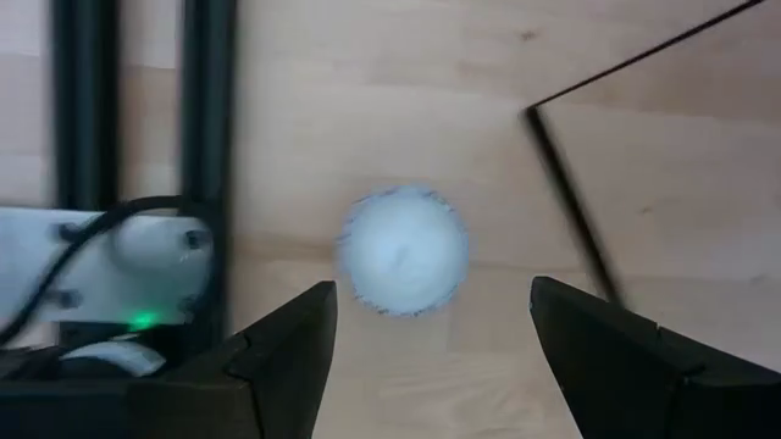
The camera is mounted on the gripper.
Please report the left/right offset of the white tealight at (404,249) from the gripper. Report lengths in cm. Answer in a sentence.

The sideways correction needed to align the end effector with the white tealight at (404,249) is 0.5 cm to the left.

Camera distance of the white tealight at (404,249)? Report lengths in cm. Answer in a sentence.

The z-distance from the camera to the white tealight at (404,249) is 17.7 cm.

